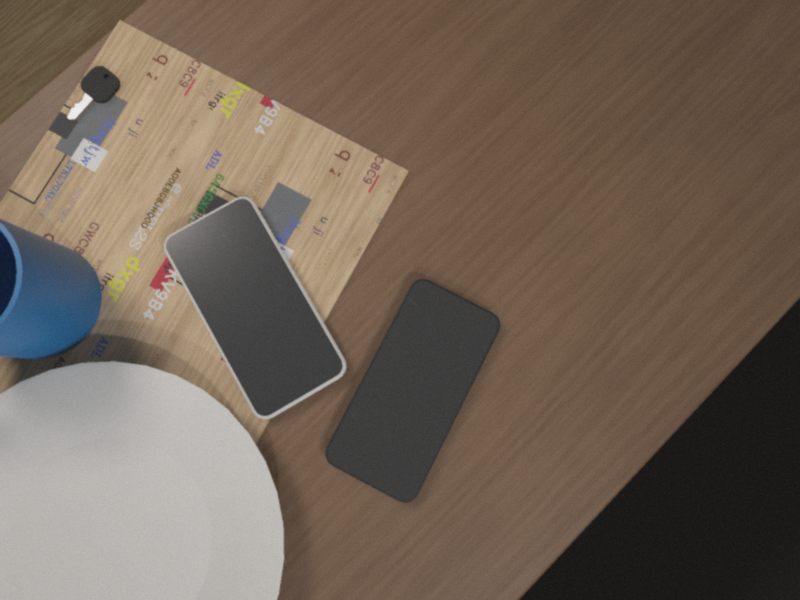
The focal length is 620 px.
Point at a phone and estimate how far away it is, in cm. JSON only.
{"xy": [413, 390], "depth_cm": 43.6}
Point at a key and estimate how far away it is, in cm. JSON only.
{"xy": [96, 89], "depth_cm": 46.6}
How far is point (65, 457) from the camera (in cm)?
42.8
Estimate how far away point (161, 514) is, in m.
0.424
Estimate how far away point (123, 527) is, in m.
0.423
